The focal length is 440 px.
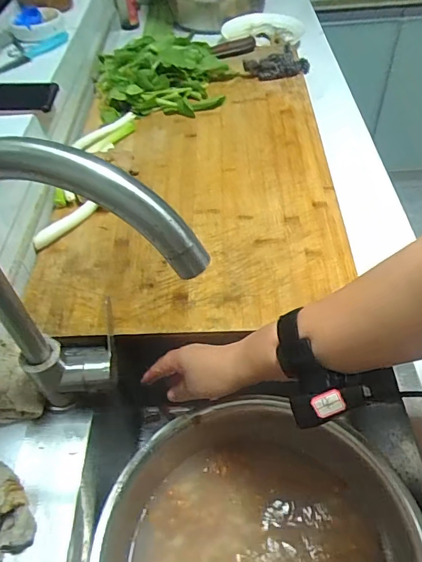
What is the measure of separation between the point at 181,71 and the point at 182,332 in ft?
1.961

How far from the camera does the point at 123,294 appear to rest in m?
0.563

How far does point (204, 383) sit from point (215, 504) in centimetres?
18.7

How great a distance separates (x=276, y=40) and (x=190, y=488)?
1.012 m

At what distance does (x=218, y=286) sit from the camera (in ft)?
1.826

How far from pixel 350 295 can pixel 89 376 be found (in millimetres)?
274

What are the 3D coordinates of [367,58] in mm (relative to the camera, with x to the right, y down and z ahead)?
(494, -702, 1383)

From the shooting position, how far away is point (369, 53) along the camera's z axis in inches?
54.00

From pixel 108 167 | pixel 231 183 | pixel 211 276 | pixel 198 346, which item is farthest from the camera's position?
pixel 231 183

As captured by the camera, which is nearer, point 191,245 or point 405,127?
point 191,245

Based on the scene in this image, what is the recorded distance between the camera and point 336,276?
21.71 inches

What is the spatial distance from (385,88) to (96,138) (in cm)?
112.4

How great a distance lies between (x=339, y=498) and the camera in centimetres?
53.5

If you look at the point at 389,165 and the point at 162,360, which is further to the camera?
the point at 389,165

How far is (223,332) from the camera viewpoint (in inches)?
20.30

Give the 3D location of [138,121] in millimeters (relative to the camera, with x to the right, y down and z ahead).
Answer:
(-139, -305, 835)

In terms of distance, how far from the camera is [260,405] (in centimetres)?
53.6

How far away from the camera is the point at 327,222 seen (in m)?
0.615

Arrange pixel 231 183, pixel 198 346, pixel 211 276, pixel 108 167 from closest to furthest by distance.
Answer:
pixel 108 167, pixel 198 346, pixel 211 276, pixel 231 183

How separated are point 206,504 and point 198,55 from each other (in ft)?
2.710

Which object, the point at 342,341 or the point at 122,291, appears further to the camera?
the point at 122,291

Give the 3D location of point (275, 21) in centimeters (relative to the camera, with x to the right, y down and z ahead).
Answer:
(16.9, -67.8, 114.3)

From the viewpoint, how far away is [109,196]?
23.4 centimetres
